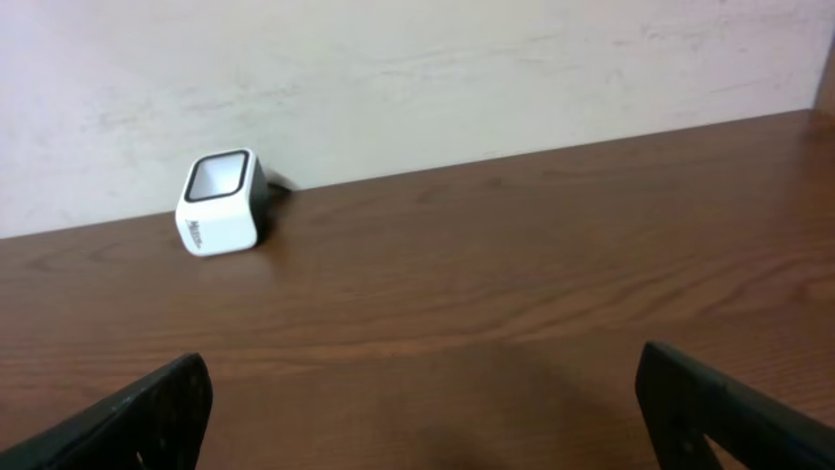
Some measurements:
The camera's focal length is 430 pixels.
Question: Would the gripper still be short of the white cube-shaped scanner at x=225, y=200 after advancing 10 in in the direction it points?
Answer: Yes.

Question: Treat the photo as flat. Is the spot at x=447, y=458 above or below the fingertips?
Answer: Below.

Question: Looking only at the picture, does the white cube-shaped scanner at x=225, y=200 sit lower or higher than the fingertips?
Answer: Higher.

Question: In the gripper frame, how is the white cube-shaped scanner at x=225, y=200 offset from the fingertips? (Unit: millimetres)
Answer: 213 to the left, 91 down and 369 forward

